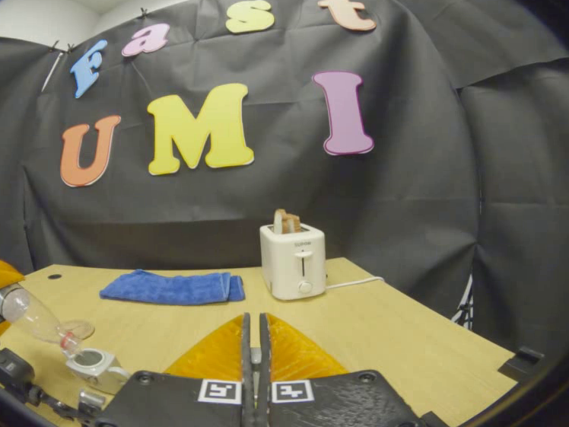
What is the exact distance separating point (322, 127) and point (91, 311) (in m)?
0.855

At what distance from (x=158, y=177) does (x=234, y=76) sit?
48.6 centimetres

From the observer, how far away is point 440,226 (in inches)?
27.88

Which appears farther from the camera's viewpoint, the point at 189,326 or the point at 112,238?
the point at 112,238

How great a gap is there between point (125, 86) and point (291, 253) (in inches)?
39.34

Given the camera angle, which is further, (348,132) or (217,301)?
(348,132)

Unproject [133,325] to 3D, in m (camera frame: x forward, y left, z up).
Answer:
(0.391, 0.299, -0.258)

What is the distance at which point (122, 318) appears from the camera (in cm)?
41.2

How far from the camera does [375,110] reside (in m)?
0.702

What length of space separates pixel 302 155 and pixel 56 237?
115.3cm

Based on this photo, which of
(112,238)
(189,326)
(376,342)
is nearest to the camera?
(376,342)

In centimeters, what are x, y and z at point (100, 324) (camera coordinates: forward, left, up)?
(36.5, 37.8, -26.4)

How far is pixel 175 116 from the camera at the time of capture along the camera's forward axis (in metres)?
0.755

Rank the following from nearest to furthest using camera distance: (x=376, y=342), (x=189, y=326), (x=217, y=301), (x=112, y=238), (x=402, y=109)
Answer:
(x=376, y=342), (x=189, y=326), (x=217, y=301), (x=402, y=109), (x=112, y=238)

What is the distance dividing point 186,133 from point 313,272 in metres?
0.636

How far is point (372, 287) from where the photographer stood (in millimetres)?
575

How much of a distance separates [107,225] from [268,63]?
89.8 centimetres

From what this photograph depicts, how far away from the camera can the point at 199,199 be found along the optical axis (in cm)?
76.8

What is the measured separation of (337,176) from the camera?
0.756 meters

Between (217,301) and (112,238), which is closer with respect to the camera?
(217,301)

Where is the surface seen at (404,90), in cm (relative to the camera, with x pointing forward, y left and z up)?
(67.9, -41.7, 46.4)

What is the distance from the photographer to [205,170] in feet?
2.512

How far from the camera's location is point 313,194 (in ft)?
2.516
